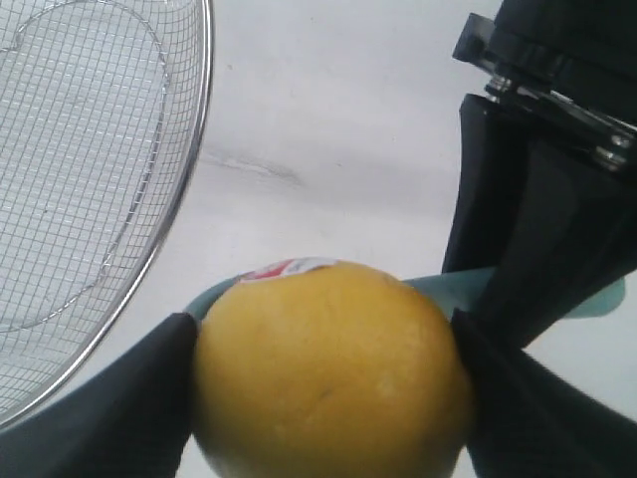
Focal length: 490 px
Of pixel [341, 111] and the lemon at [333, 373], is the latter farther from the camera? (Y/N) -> N
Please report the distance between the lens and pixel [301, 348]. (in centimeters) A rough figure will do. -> 9 centimeters
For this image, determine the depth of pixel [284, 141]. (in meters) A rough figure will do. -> 0.31 meters
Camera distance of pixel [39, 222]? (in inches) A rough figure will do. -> 12 inches
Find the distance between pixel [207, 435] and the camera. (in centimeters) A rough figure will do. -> 9 centimeters
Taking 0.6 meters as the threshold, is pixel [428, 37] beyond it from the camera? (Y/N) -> N
